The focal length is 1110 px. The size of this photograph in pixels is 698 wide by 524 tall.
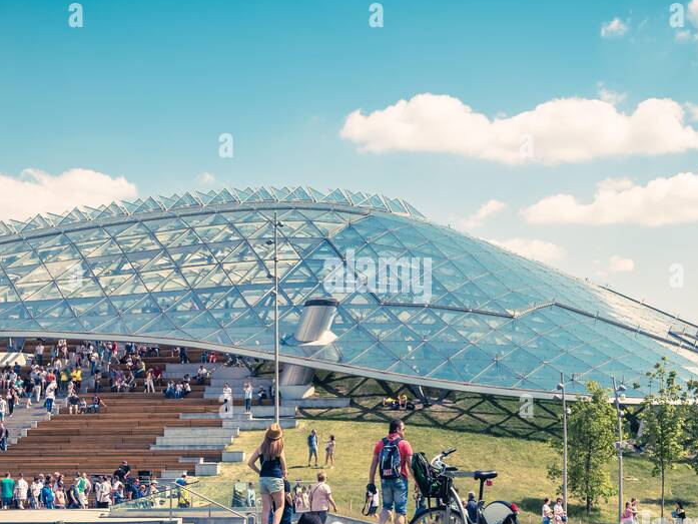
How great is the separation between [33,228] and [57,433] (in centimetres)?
2491

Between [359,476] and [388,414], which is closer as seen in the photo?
[359,476]

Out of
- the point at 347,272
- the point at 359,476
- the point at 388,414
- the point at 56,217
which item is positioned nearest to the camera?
the point at 359,476

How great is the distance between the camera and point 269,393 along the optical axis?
46.4 metres

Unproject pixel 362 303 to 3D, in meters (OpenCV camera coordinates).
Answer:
(0.61, 1.92, 51.97)

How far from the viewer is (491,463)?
1643 inches

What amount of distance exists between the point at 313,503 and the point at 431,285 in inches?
1423

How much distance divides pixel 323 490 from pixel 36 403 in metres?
30.0

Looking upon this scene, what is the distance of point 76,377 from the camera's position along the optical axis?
4796cm

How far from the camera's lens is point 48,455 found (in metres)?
39.7

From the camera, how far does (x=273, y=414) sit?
4339cm

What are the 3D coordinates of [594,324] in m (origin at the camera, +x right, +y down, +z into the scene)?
(12.09, 3.06, 54.56)

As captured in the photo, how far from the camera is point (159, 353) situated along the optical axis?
5106 centimetres

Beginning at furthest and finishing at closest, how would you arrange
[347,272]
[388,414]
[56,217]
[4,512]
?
[56,217]
[347,272]
[388,414]
[4,512]

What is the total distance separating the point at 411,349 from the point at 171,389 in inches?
407

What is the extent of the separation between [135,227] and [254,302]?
13.6 m

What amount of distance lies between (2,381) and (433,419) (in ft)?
59.7

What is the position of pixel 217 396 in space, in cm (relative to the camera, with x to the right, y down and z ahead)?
(-540, 553, 4586)

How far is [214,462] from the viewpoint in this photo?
3803 cm

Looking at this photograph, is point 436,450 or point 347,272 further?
point 347,272

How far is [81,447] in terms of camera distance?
40.6 meters

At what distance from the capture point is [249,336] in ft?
162

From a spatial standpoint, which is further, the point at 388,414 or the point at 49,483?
the point at 388,414
